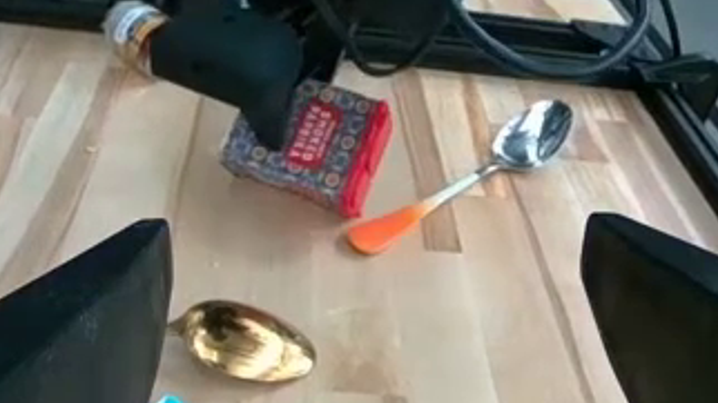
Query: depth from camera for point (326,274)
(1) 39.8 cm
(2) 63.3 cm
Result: (1)
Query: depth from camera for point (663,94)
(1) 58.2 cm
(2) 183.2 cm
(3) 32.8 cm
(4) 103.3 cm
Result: (1)
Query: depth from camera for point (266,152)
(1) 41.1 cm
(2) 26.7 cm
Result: (1)
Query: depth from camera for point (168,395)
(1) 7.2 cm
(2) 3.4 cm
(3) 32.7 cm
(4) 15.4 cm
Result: (3)
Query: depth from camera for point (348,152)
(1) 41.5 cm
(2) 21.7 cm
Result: (1)
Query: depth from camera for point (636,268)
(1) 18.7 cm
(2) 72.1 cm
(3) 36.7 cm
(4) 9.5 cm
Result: (4)
